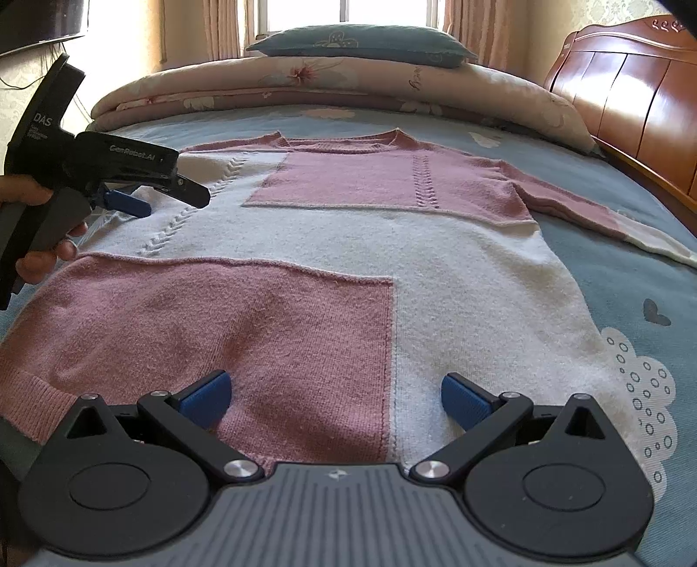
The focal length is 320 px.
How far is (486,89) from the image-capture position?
2.351 feet

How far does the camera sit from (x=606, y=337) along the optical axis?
17.1 cm

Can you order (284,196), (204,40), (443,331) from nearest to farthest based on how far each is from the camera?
1. (443,331)
2. (284,196)
3. (204,40)

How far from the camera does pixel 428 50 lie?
28.40 inches

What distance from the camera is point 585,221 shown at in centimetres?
28.7

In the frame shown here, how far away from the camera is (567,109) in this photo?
2.279ft

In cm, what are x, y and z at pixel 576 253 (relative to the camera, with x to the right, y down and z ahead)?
(22.9, -4.3, 24.7)

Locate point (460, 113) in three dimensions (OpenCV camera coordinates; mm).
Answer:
(360, -541, 792)

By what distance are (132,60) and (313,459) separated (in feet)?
8.783

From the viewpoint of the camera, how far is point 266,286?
0.194 metres

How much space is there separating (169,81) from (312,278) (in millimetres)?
1179

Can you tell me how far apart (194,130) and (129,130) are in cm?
43.2

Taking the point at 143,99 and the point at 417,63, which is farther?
the point at 143,99

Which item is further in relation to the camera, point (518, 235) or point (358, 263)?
point (518, 235)

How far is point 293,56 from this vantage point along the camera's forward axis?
32.37 inches

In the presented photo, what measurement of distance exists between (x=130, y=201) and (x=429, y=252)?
292 mm

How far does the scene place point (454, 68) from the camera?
75.0cm

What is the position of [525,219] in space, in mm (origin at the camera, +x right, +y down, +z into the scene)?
(177, -73, 262)

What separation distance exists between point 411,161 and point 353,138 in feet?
0.475

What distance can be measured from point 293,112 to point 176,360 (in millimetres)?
778

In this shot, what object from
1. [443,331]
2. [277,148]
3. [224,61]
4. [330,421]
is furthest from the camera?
[224,61]

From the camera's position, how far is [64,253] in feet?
0.599

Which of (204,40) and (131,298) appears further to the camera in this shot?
(204,40)
